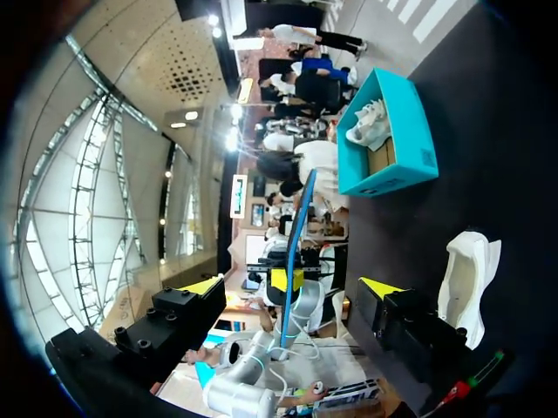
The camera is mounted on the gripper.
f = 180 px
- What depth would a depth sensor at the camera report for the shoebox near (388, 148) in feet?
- Approximately 1.8 feet.
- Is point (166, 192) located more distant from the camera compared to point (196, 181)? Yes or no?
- No
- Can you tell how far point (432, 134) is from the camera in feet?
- Close to 1.1 feet.
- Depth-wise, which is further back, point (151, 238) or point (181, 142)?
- It's point (181, 142).
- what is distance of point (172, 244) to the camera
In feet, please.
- I'd estimate 17.1 feet.
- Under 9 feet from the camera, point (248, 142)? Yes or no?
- No
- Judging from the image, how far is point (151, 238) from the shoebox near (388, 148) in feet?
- Looks like 19.7 feet.
